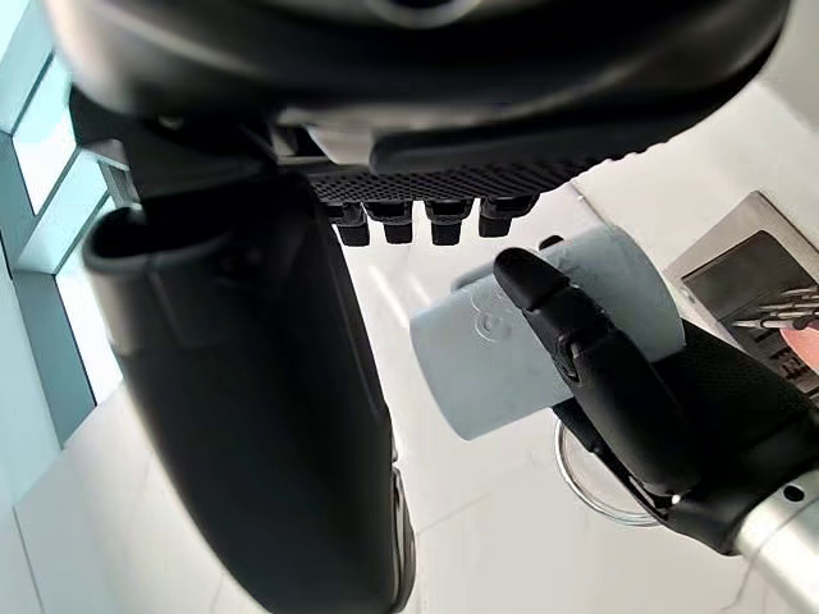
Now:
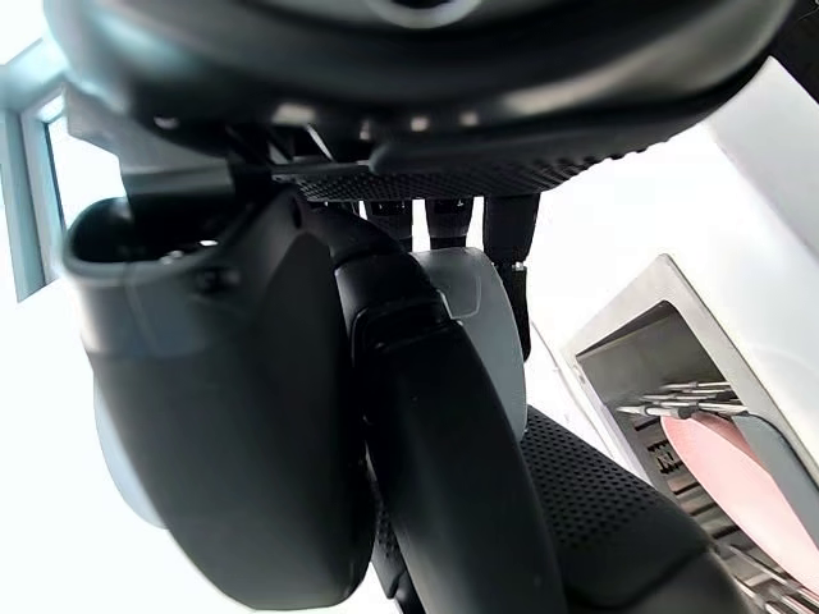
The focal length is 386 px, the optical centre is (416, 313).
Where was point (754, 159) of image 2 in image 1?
out of view
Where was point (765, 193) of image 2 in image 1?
out of view
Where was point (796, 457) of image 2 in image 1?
out of view
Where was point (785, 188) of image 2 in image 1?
out of view
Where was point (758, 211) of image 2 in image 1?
out of view
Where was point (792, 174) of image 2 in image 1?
out of view
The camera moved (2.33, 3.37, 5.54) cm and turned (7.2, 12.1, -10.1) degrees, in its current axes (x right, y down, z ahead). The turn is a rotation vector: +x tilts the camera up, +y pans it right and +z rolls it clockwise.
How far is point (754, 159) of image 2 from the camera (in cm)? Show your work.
In image 1: out of view, so can't triangulate
Depth ≈ 14.9 cm
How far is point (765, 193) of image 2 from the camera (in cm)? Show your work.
In image 1: out of view, so can't triangulate
Depth ≈ 15.0 cm
